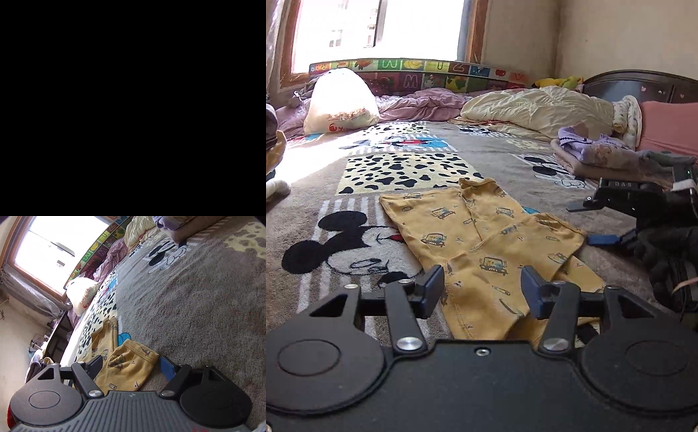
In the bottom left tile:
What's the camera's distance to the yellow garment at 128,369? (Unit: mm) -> 175 millimetres
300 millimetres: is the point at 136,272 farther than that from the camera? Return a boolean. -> true
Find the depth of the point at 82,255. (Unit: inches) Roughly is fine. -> 58 inches
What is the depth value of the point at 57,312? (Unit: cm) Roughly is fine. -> 175 centimetres
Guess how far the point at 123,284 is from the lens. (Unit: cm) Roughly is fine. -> 47 centimetres
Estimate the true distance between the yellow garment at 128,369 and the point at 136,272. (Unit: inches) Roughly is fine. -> 14 inches
